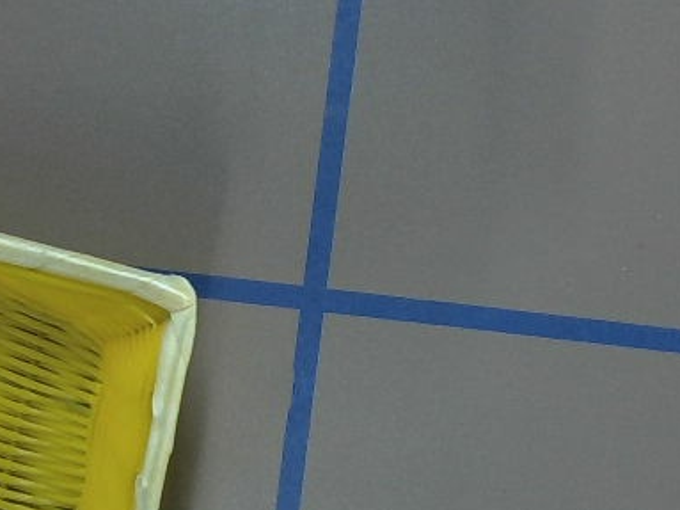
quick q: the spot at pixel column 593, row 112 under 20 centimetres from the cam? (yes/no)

no

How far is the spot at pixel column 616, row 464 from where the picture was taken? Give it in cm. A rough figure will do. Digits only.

35

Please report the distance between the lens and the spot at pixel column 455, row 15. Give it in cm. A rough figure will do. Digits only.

35

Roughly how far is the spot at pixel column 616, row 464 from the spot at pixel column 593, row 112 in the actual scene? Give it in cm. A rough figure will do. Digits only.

15

